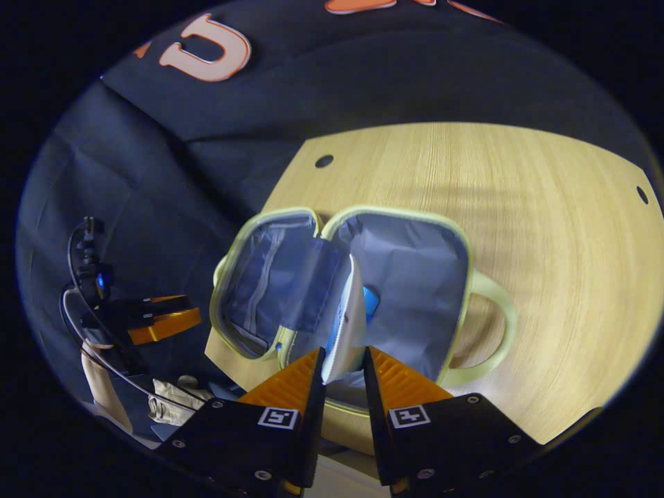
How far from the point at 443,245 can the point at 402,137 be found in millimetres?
341

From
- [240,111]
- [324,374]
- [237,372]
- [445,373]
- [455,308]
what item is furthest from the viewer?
[240,111]

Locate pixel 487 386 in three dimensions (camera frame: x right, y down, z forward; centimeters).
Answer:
(20.9, 20.9, 18.7)

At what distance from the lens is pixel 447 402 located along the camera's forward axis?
0.060 metres

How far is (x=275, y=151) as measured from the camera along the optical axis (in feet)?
2.169

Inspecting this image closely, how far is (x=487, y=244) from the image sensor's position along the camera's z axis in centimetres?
27.5

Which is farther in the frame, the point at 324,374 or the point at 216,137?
the point at 216,137

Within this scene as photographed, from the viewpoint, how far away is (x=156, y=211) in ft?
1.736

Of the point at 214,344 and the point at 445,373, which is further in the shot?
the point at 214,344

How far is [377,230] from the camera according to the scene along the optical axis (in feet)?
1.144

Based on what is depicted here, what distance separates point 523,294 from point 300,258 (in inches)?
14.47

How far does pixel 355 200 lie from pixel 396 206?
9.1 centimetres

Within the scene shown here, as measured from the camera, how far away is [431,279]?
0.283 meters

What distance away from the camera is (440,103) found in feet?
1.086

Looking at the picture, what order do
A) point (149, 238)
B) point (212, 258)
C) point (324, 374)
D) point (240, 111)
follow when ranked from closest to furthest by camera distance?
1. point (324, 374)
2. point (240, 111)
3. point (149, 238)
4. point (212, 258)

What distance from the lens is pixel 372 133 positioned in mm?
508

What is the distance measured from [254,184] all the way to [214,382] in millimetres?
973

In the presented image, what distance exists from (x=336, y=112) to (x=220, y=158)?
431 mm

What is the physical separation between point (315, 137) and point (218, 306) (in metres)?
0.589

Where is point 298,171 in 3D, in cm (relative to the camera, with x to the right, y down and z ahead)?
(-9.6, -24.9, 59.0)

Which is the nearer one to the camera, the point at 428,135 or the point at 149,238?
the point at 428,135

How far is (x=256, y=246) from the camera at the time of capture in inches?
18.39

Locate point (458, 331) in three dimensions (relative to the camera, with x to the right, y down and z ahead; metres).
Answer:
(0.133, 0.098, 0.192)
